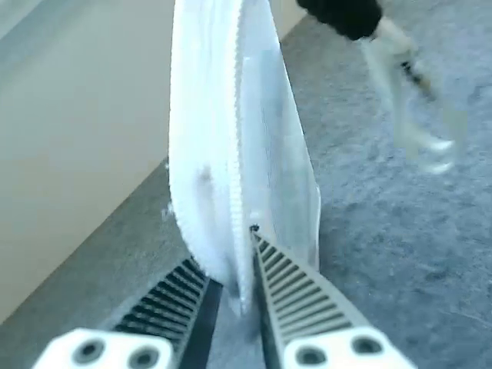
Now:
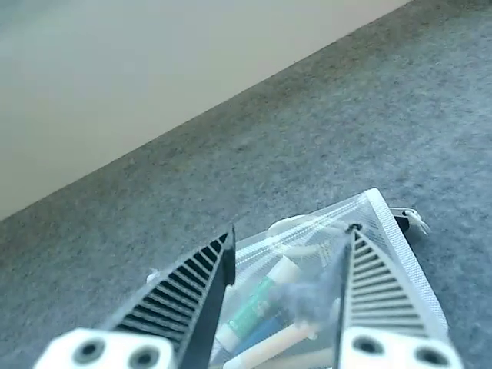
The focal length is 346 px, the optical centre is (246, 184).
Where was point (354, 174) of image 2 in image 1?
[329, 164]
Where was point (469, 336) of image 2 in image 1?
[484, 293]
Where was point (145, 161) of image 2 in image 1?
[131, 214]
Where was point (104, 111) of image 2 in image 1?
[77, 178]
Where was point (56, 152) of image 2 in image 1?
[43, 232]
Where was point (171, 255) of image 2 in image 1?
hidden
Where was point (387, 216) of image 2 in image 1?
moved
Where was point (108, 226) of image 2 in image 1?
[110, 289]
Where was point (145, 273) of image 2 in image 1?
hidden
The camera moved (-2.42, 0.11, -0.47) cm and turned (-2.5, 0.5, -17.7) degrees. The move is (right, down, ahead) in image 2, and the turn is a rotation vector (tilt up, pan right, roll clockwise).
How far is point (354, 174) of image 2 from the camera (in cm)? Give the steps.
Same point in image 1: (329, 164)
Lens distortion: small
Without the rotation = (329, 164) rotated by (2.5, -0.5, 17.7) degrees = (330, 175)
Shift in x = 330 - 354 = -24 px
Pixels from centre = 330 - 246 = 84 px
Depth = (focal length × move right - pixels from centre × move ahead) / shift = (346 × (-2.42) - 84 × (-0.47)) / (-24) = (-837.32 - (-39.48)) / (-24) = -797.84 / (-24) = 33.2 cm
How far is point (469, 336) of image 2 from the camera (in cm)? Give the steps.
Same point in image 1: (484, 293)
Lens distortion: small
Without the rotation = (484, 293) rotated by (2.5, -0.5, 17.7) degrees = (435, 341)
Shift in x = 435 - 469 = -34 px
Pixels from centre = 435 - 246 = 189 px
Depth = (focal length × move right - pixels from centre × move ahead) / shift = (346 × (-2.42) - 189 × (-0.47)) / (-34) = (-837.32 - (-88.83)) / (-34) = -748.49 / (-34) = 22.0 cm
